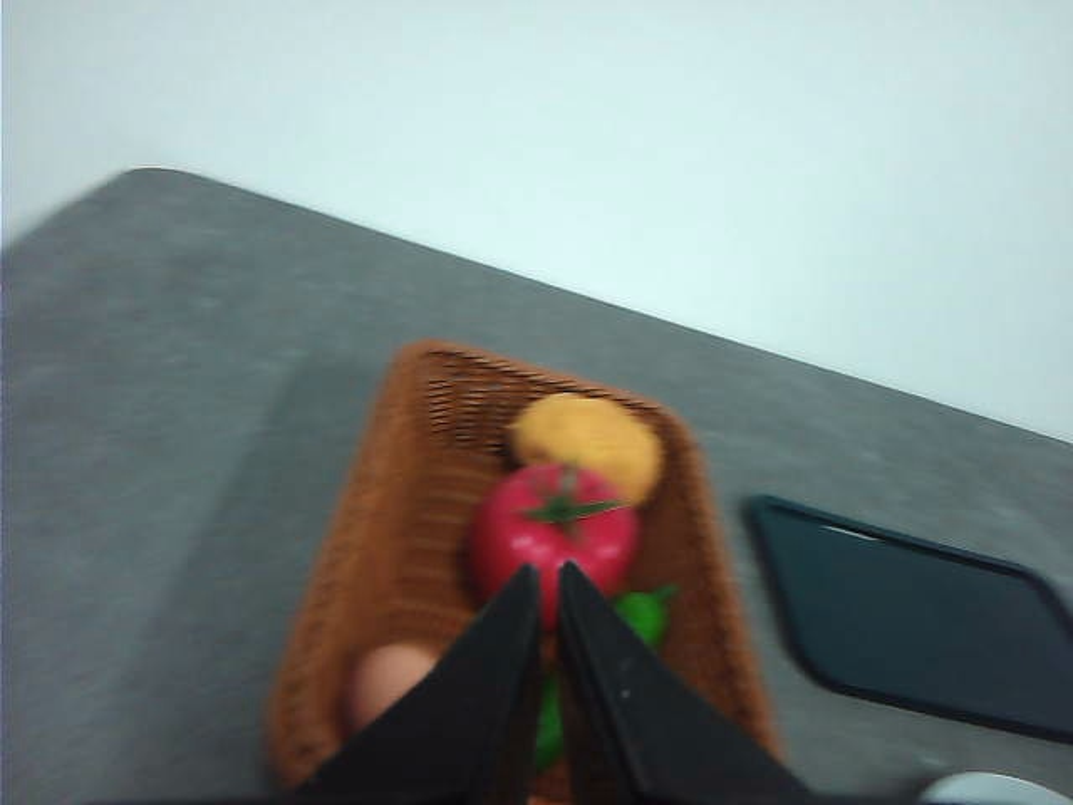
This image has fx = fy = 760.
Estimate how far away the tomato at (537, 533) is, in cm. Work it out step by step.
Physical size ≈ 7.6 cm
Endpoints: (482, 506), (623, 577)
Size in the image = √((623 - 482)² + (577 - 506)²) = 158 px
Distance from the camera = focal length · physical size / size in the image = 760 · 7.6 / 158 = 36.6 cm
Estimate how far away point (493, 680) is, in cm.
8.6
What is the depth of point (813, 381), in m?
0.80
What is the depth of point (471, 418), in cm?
48.5
